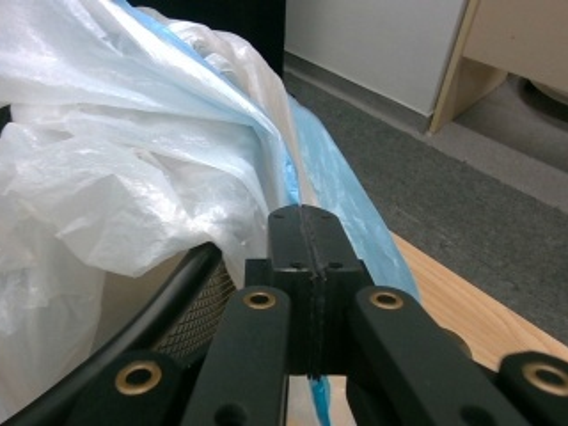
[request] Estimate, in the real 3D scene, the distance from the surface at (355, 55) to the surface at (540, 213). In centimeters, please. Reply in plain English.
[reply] The real-world distance between the surface at (355, 55) and the surface at (540, 213) is approximately 91 centimeters.
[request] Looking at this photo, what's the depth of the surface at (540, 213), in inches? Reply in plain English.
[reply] The camera is separated from the surface at (540, 213) by 50 inches.
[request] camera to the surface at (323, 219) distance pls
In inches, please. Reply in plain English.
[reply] Measured from the camera, the surface at (323, 219) is 4 inches away.
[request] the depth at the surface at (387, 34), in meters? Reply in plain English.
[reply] Measured from the camera, the surface at (387, 34) is 1.46 meters away.
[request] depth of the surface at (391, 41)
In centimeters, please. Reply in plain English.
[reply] The surface at (391, 41) lies at roughly 146 centimeters from the camera.
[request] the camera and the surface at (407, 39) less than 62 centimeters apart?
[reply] no
